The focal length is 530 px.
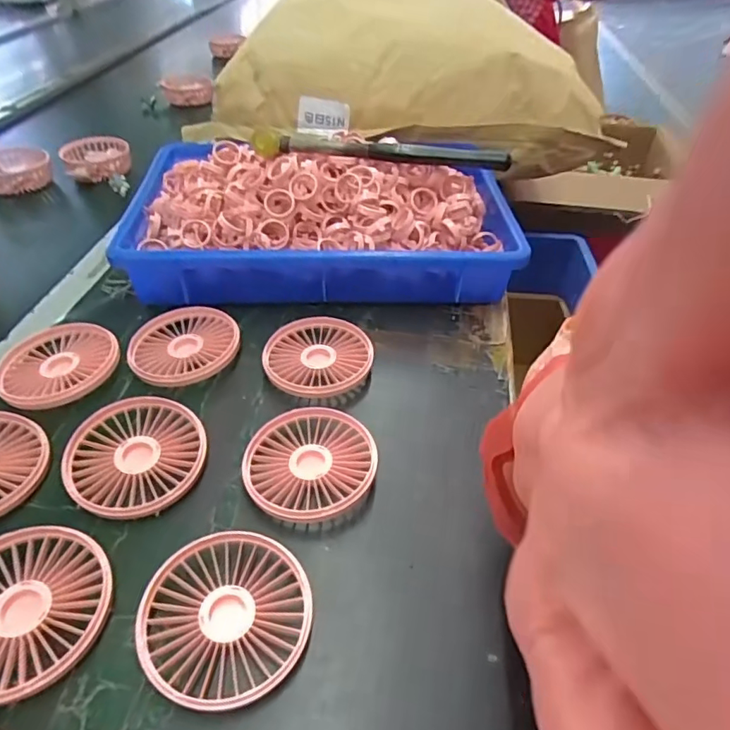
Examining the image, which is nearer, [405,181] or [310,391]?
[310,391]

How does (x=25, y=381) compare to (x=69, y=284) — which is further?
(x=69, y=284)

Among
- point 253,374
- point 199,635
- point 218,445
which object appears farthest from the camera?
point 253,374

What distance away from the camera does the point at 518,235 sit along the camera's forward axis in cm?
47.5

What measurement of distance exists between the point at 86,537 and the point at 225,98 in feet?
1.627

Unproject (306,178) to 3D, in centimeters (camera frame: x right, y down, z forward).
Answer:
(-5.3, -16.9, 48.2)

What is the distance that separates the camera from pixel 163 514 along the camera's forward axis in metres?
0.339

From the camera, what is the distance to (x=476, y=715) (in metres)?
0.265

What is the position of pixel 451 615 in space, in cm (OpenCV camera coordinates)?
(4.9, 14.1, 30.1)

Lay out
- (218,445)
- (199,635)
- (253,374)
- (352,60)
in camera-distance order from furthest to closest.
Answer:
(352,60) > (253,374) > (218,445) > (199,635)

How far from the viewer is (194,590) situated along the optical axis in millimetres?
296

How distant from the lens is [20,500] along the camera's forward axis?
0.335 m

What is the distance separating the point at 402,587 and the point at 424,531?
0.128 ft

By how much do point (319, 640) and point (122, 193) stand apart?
0.612 metres

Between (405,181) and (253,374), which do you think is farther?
(405,181)

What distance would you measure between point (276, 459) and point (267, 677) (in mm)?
134

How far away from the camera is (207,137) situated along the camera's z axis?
0.624m

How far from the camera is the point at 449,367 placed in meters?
0.446

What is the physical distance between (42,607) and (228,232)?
31.7 cm

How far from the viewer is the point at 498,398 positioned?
0.423 m

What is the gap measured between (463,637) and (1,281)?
60.9cm

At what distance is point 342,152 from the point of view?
0.498m

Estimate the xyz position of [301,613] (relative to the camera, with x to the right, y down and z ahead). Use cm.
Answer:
(-3.5, 13.6, 29.3)
